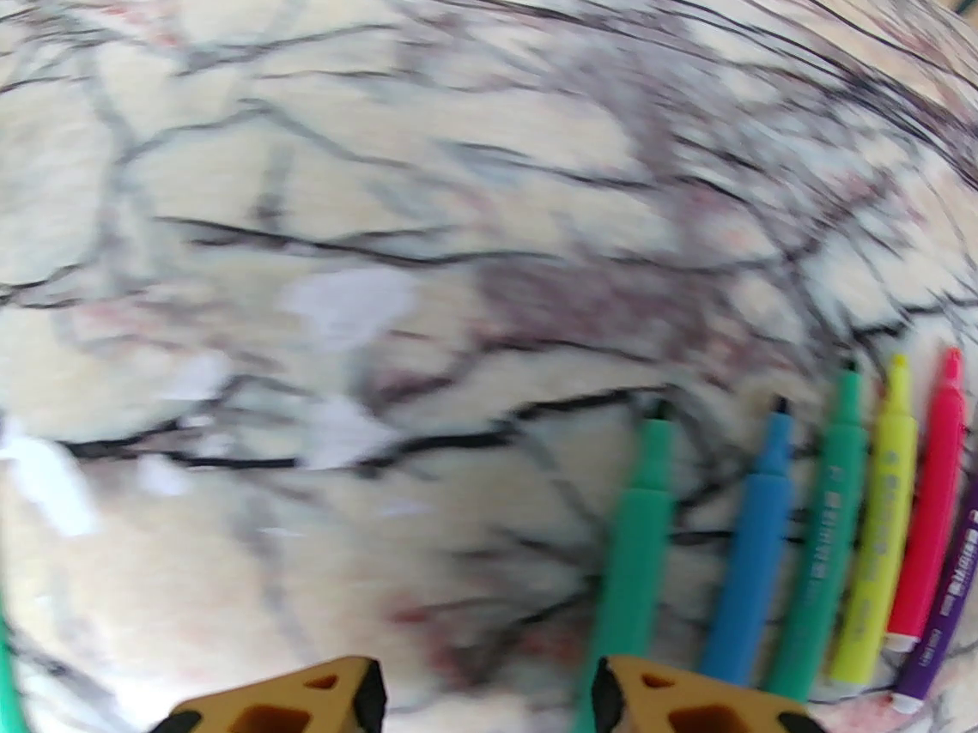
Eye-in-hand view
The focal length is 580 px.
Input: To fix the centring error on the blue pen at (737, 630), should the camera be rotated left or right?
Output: Right
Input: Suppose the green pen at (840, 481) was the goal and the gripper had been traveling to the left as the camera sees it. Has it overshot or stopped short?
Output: Overshot
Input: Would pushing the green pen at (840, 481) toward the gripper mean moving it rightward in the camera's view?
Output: No
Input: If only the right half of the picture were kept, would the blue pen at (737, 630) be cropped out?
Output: No
